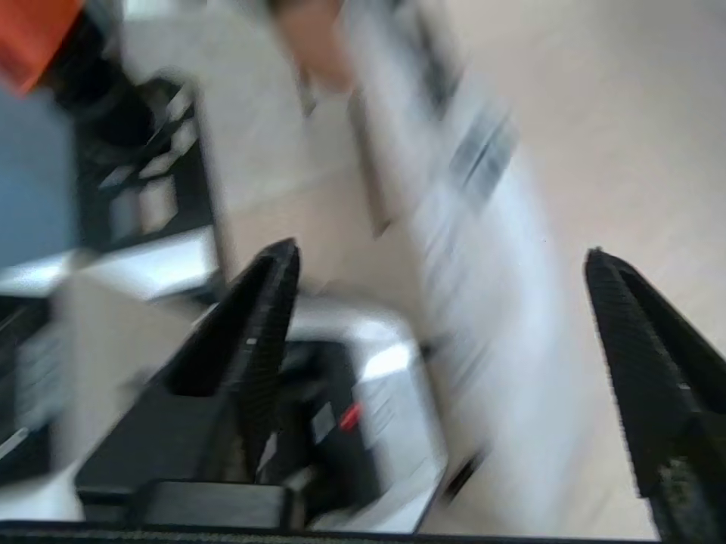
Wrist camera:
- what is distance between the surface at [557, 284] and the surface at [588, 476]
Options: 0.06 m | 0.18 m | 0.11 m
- 0.11 m
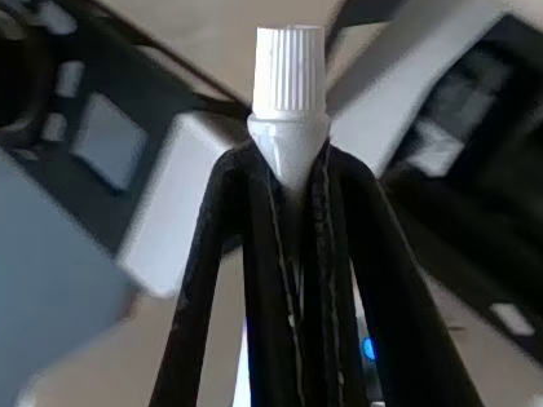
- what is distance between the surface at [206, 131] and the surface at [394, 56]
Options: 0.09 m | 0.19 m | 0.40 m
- 0.40 m
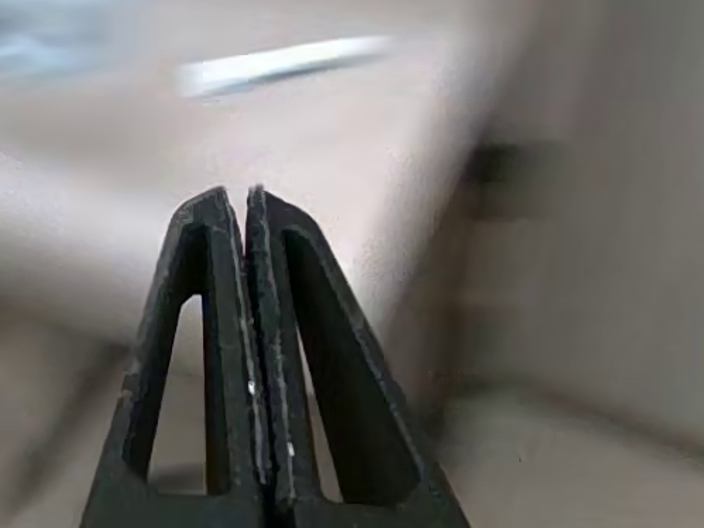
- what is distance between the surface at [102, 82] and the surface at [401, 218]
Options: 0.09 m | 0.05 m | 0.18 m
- 0.18 m
